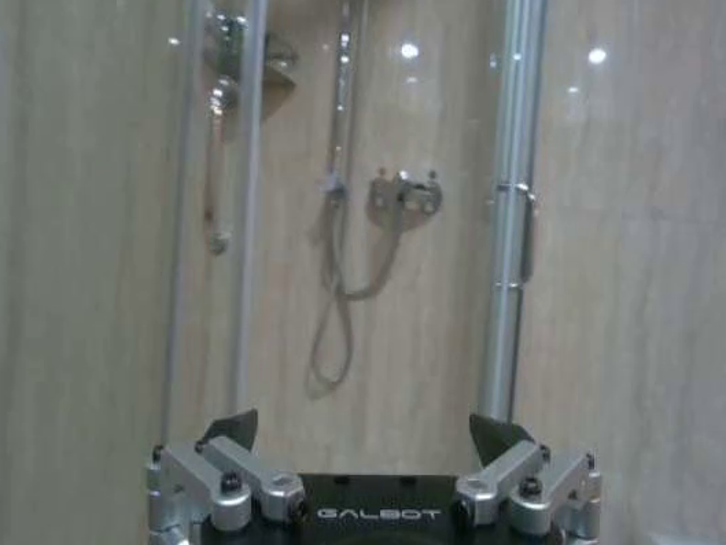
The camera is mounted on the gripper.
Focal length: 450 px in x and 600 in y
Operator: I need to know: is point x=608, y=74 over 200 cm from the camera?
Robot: No.
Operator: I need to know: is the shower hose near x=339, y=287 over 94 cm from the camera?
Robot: Yes.
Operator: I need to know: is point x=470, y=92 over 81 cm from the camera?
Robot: Yes.
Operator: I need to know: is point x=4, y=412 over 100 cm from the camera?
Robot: No.
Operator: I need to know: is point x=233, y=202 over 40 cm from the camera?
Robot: Yes.
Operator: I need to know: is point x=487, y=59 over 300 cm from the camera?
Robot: No.
